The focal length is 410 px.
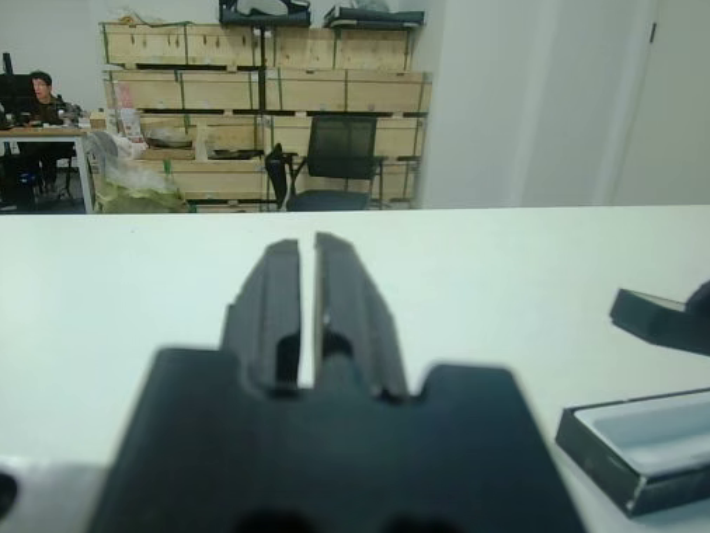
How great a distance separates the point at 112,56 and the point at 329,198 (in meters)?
1.51

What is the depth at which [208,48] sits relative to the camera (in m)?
2.33

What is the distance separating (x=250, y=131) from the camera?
2.33m

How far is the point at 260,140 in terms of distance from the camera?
2324mm

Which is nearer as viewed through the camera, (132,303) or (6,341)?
(6,341)

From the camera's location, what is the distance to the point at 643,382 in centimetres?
28.8

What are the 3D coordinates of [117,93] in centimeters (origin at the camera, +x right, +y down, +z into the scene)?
(-133.9, -98.2, 223.8)

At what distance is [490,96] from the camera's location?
2512 millimetres

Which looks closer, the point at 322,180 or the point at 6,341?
the point at 6,341

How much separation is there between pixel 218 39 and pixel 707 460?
271.7cm

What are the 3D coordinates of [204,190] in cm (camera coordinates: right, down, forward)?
(-82.2, -41.9, 220.1)

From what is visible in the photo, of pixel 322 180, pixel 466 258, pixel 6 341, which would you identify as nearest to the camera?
pixel 6 341

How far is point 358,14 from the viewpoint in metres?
2.49

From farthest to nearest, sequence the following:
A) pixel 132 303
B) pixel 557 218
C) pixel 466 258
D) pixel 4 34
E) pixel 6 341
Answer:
1. pixel 4 34
2. pixel 557 218
3. pixel 466 258
4. pixel 132 303
5. pixel 6 341

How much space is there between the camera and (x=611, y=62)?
2.58m

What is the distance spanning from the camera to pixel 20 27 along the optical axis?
2887mm

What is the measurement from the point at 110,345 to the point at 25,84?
324.3 cm

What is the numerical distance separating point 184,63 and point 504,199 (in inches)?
82.30

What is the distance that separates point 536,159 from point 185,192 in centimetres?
210.0

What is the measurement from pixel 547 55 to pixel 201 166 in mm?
2045

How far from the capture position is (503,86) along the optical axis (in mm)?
2509

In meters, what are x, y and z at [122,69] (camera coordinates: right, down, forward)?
(-1.291, -1.102, 2.215)
